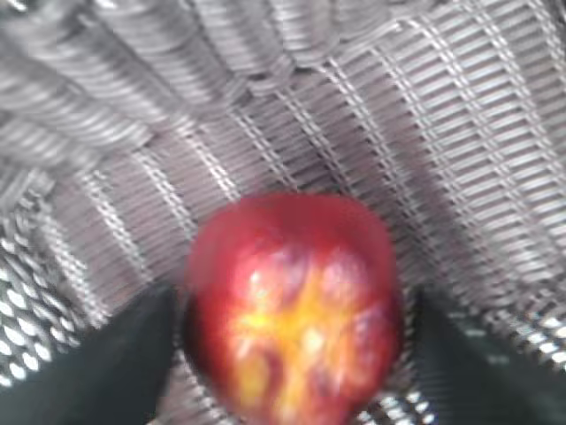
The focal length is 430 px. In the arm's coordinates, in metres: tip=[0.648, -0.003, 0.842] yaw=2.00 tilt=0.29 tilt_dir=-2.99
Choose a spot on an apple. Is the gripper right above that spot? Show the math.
Apple: at (294, 309)
Spot straight below the gripper: (292, 326)
Error right in the picture ≈ -0.002 m
Error up in the picture ≈ 0.014 m
Picture right, in the arm's axes = (cos(yaw), sin(yaw)) = (cos(2.00), sin(2.00)) = (-0.416, 0.909)
Picture up, in the arm's axes = (-sin(yaw), cos(yaw)) = (-0.909, -0.416)
Move = error right * picture right + error up * picture up = -0.002 * (-0.416, 0.909) + 0.014 * (-0.909, -0.416) = (-0.012, -0.008) m
Goal = tip + move = (0.648, -0.003) + (-0.012, -0.008) = (0.636, -0.011) m
Distance to move = sqrt((-0.012)^2 + (-0.008)^2) = 0.014 m
Lined up (within 0.02 m)? 0.014 < 0.02, so yes
